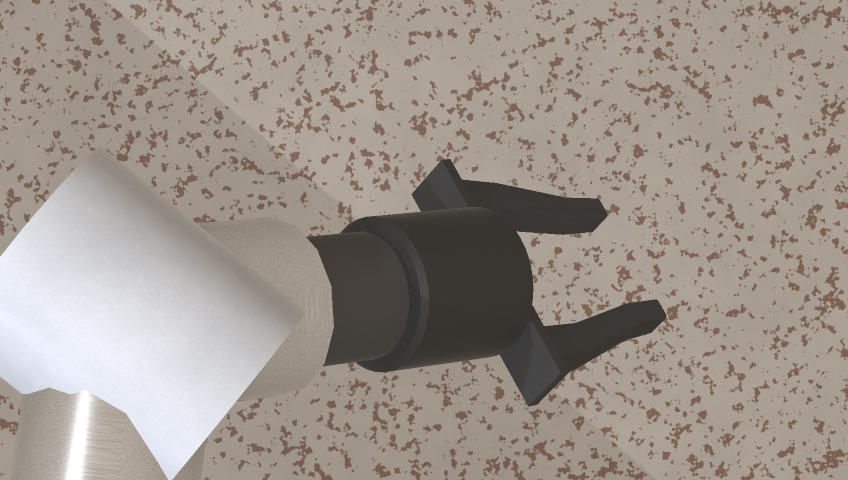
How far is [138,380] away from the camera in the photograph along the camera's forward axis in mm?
987

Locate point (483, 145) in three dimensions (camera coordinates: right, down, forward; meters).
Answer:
(0.044, -0.071, 2.121)

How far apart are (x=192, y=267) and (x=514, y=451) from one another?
1.151m

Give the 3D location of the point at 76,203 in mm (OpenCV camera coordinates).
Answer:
(-121, -13, 991)

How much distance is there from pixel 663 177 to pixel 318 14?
0.285 meters

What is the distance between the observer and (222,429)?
2130 millimetres

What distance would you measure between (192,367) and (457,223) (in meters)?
0.170

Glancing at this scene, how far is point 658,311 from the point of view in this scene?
3.909 feet

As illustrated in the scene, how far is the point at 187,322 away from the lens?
3.247 ft

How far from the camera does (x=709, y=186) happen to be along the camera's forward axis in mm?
2124

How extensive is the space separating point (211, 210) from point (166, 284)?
113.4 centimetres

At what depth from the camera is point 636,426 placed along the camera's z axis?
83.93 inches

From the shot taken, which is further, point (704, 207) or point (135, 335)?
point (704, 207)

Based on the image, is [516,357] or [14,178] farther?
[14,178]

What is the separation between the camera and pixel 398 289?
1.086 metres

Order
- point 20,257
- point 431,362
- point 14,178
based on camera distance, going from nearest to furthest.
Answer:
1. point 20,257
2. point 431,362
3. point 14,178

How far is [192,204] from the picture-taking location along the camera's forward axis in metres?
2.122

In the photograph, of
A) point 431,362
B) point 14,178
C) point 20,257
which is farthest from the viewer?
point 14,178

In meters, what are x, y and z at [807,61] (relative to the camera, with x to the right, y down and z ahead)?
(0.286, -0.133, 2.120)

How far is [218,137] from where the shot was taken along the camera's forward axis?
212.0cm

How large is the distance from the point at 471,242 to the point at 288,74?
3.346 ft

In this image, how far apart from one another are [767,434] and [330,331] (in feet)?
3.690

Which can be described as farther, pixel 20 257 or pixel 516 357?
pixel 516 357
